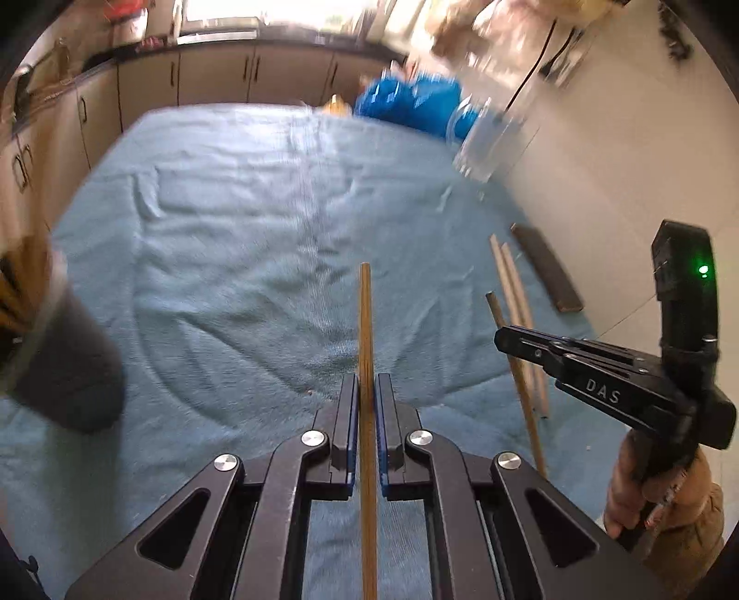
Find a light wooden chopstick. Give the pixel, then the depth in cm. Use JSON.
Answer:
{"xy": [366, 314], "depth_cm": 14.7}

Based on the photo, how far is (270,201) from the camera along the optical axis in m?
0.264

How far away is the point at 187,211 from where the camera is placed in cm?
22.4

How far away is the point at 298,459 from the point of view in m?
0.066

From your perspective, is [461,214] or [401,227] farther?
[461,214]

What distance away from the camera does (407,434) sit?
7.9 centimetres

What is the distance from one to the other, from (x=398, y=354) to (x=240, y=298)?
0.420ft

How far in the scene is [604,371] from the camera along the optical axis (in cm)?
9.4

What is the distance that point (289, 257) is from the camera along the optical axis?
23.3cm

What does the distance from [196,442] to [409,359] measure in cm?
16.4

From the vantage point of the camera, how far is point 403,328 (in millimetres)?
232

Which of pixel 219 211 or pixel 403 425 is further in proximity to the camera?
pixel 219 211

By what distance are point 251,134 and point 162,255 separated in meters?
0.251

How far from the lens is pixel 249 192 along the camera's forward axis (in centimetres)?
26.3

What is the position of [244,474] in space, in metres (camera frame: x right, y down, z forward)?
(-0.033, 0.044, 0.061)

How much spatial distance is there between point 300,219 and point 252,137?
19.5 cm

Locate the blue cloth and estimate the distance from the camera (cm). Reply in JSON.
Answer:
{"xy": [240, 240], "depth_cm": 22.6}

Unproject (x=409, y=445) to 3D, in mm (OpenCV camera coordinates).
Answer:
(12, 39, 74)

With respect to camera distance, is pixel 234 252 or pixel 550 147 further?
pixel 550 147
